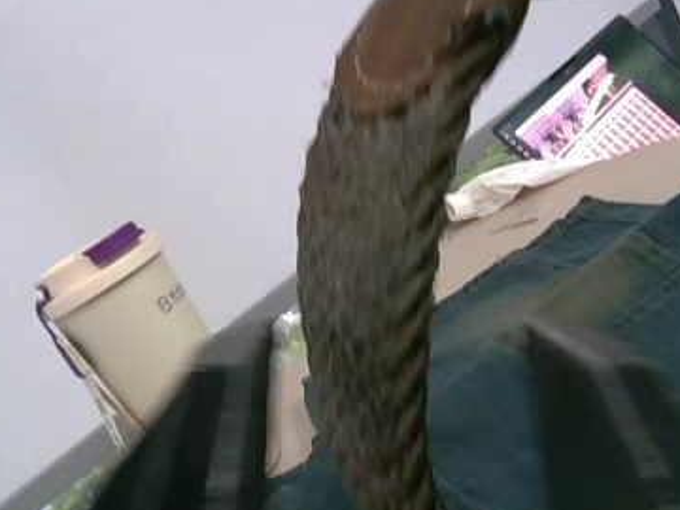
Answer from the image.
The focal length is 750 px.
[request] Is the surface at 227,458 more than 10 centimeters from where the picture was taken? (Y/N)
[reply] N
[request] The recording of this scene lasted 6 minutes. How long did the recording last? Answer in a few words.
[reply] 6 minutes
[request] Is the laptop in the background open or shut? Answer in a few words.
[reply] It is open
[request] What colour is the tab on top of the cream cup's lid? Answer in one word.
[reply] Purple
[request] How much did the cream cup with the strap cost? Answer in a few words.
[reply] Can't tell from the photo
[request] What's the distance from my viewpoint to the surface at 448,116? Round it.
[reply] 10 centimeters
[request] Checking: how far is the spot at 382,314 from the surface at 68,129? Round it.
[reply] 76 centimeters
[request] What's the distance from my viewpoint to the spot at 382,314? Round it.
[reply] 10 centimeters
